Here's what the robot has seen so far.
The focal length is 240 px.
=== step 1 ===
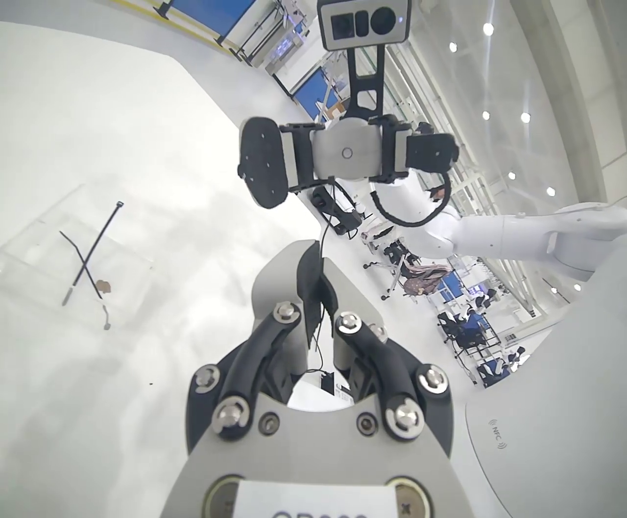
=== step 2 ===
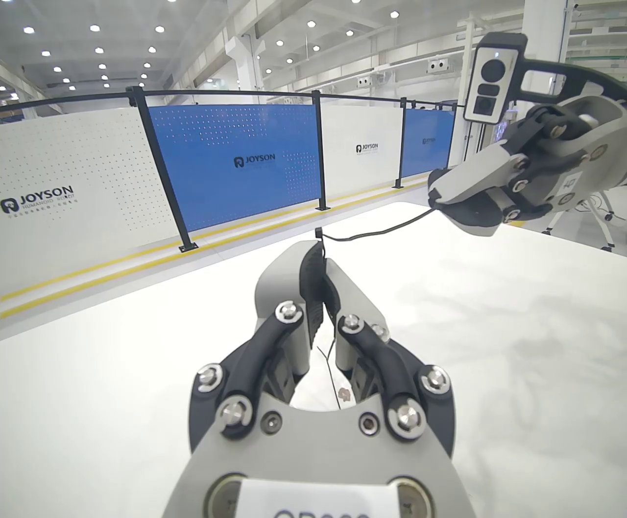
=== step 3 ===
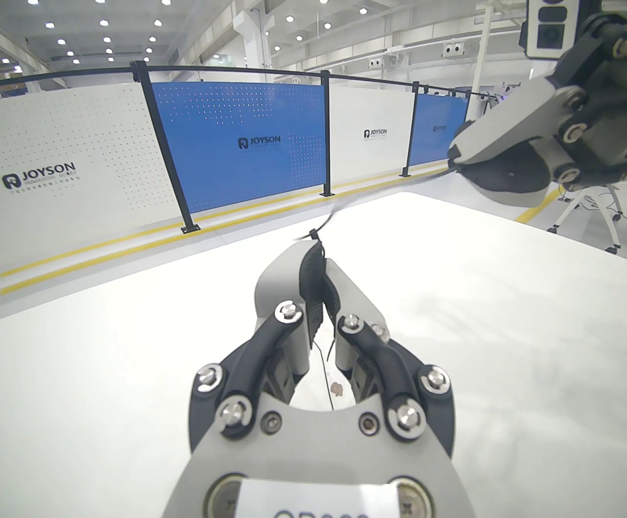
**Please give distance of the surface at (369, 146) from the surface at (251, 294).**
~114.7 inches.

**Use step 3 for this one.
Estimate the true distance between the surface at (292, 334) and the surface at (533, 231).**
~23.4 inches.

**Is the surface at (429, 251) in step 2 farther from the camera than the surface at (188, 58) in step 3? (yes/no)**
No.

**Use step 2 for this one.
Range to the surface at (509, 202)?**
~7.2 inches.

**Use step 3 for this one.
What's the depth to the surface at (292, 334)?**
~3.4 inches.

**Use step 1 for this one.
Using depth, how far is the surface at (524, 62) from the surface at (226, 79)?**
~184.0 inches.

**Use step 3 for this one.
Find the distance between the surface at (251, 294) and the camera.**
~13.3 inches.

